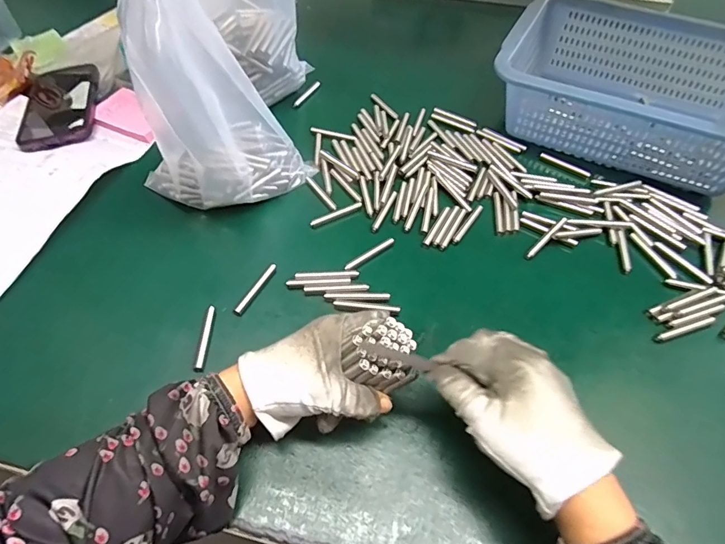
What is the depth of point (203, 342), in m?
0.368
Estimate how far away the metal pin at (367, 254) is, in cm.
42.7
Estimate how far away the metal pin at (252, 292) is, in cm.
40.2
